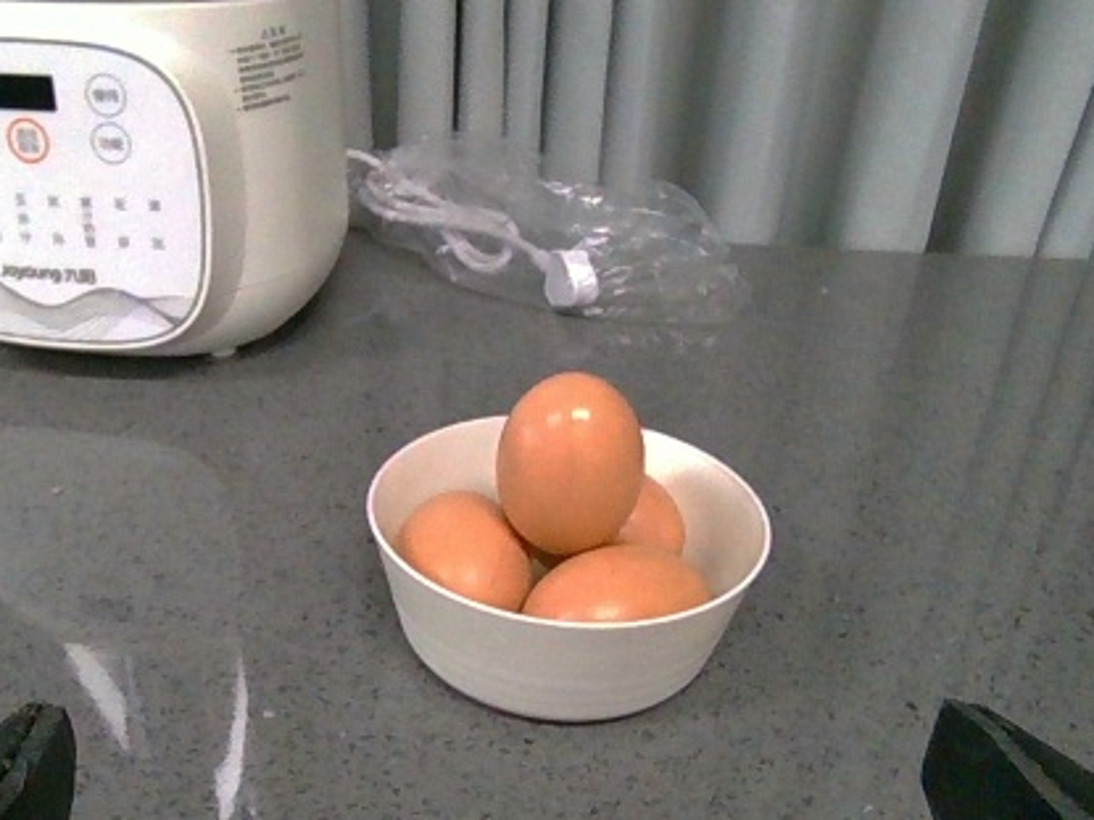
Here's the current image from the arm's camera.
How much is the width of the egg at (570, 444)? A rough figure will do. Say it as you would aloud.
four centimetres
